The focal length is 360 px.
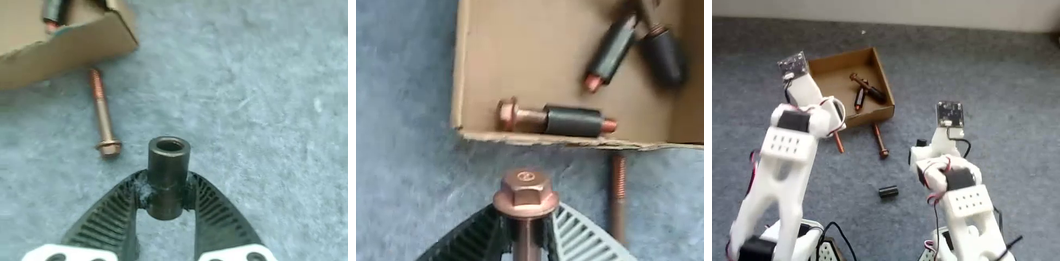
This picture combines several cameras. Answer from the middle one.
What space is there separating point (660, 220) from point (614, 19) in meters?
0.140

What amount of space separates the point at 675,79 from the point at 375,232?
0.205m

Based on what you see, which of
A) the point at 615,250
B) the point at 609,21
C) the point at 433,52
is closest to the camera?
the point at 615,250

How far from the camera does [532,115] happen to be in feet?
0.688

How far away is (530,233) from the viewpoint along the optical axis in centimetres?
12.0

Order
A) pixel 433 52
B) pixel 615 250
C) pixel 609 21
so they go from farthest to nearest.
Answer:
pixel 609 21 → pixel 433 52 → pixel 615 250

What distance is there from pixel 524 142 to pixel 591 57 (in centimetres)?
8.8

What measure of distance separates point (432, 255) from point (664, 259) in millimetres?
196

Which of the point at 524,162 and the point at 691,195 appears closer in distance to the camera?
the point at 524,162

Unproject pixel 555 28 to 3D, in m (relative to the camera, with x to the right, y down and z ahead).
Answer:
(0.016, -0.064, 0.231)

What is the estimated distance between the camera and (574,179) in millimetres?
233

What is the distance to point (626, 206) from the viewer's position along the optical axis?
239 millimetres

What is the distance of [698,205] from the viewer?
0.822 feet

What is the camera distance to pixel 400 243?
0.209 metres

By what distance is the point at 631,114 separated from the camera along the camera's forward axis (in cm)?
24.1

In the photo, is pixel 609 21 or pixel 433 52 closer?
pixel 433 52

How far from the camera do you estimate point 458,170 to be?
218 millimetres

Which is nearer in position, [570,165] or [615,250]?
[615,250]

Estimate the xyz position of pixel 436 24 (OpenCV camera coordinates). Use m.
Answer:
(-0.055, -0.062, 0.219)

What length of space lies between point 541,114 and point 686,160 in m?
0.115

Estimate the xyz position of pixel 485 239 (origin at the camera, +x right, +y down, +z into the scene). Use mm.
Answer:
(-14, 33, 108)

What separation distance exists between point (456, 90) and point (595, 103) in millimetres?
102

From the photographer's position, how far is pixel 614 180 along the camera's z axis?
233 millimetres
